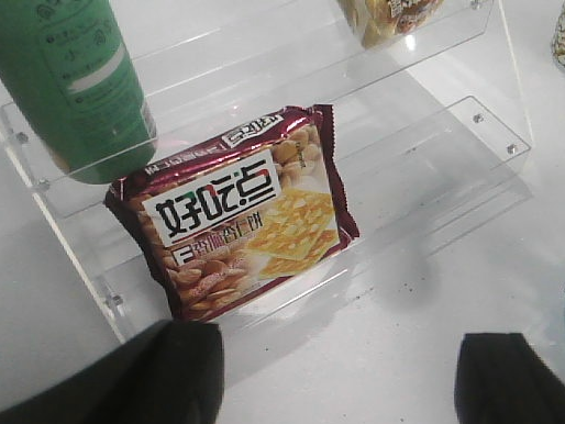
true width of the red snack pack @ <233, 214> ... 14 cm
